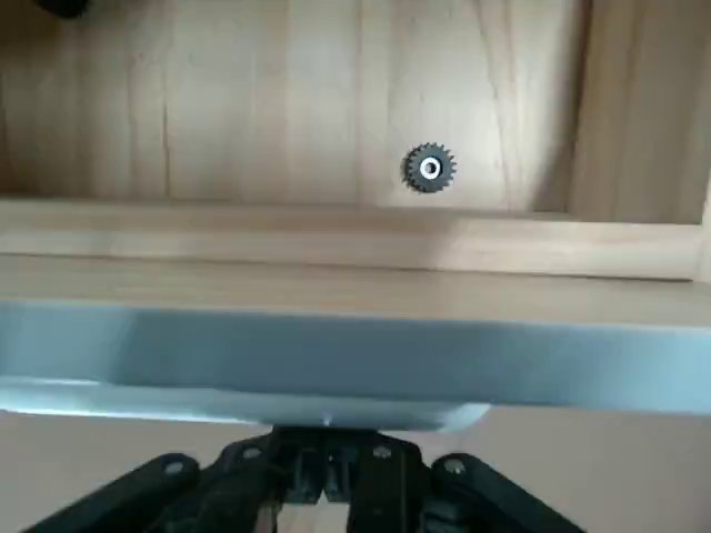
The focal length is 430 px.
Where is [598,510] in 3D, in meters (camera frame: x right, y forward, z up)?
(0.231, 0.410, -0.231)

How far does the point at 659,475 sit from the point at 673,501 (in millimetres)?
29

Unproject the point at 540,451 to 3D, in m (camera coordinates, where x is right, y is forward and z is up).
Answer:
(0.171, 0.403, -0.170)

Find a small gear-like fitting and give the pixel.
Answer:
[429, 167]

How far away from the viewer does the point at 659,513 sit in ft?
1.336

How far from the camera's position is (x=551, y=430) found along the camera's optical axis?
399 millimetres

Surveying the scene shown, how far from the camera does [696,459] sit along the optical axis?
39.4 cm

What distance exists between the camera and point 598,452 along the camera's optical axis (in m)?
0.400

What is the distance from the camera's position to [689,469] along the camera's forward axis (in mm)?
396

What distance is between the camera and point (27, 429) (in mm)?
431

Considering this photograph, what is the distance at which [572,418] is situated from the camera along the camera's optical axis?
396 mm

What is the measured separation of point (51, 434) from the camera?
1.414 ft
